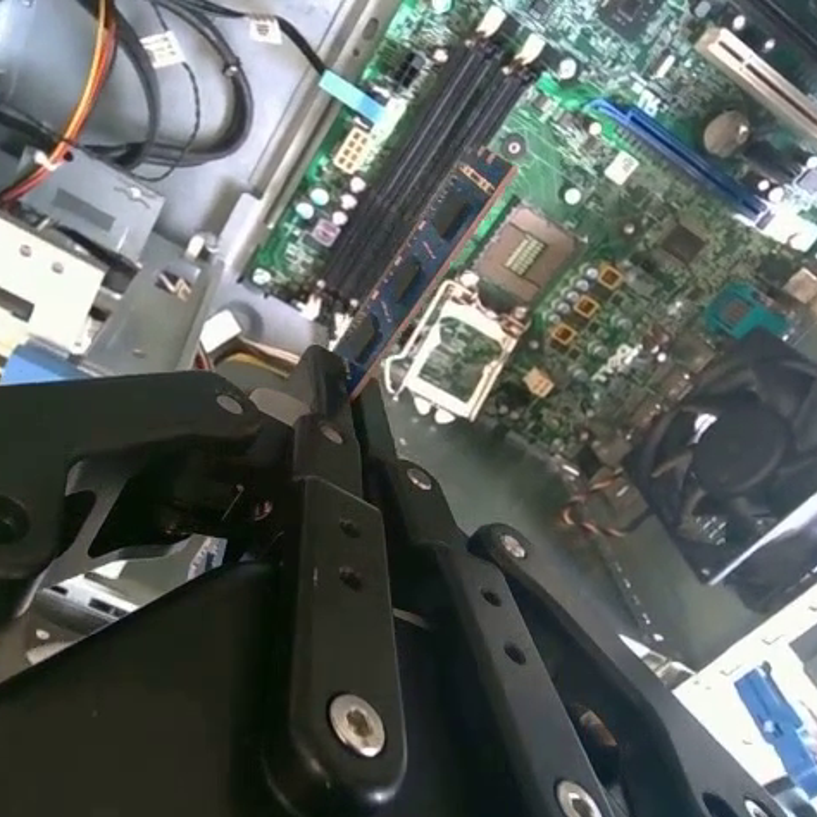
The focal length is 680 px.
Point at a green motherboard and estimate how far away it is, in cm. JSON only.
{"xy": [624, 262], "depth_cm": 35.3}
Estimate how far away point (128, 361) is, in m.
0.241
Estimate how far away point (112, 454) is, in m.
0.087
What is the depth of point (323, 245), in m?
0.347
